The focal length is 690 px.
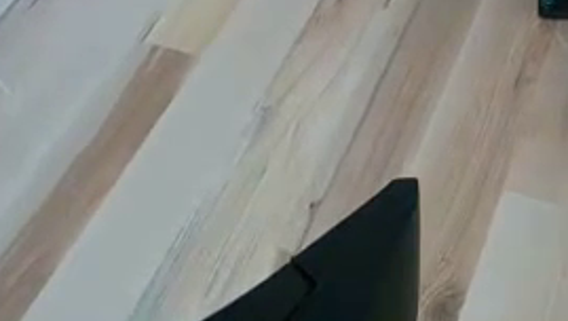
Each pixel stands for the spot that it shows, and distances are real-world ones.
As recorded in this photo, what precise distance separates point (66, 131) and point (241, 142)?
9.2cm

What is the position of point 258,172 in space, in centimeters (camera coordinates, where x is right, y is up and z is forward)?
(-1.0, -0.5, 33.8)

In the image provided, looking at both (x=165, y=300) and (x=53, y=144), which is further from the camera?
(x=53, y=144)

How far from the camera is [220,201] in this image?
13.17 inches

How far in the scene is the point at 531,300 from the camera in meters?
0.275

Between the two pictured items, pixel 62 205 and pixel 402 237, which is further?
pixel 62 205

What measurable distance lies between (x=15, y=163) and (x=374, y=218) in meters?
0.316

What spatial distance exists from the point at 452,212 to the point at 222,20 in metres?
0.176

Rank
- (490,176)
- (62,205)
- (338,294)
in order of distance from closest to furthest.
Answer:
1. (338,294)
2. (490,176)
3. (62,205)

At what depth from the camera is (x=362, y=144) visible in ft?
1.093

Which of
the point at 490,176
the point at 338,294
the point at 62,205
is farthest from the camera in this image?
the point at 62,205

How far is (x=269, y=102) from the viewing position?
35.9cm

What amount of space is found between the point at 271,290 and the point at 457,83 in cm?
28.4

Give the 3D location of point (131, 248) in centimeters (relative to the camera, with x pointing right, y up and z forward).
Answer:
(-6.5, -3.8, 33.3)

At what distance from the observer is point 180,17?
0.403 meters

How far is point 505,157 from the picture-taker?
31.0cm

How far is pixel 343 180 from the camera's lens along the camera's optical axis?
0.325 metres

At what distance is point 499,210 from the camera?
0.298m

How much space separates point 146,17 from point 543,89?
0.742ft

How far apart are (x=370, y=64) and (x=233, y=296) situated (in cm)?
13.4

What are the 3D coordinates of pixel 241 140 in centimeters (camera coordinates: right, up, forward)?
(-1.9, 1.0, 35.0)

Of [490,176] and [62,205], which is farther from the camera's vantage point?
[62,205]

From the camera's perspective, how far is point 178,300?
314 mm
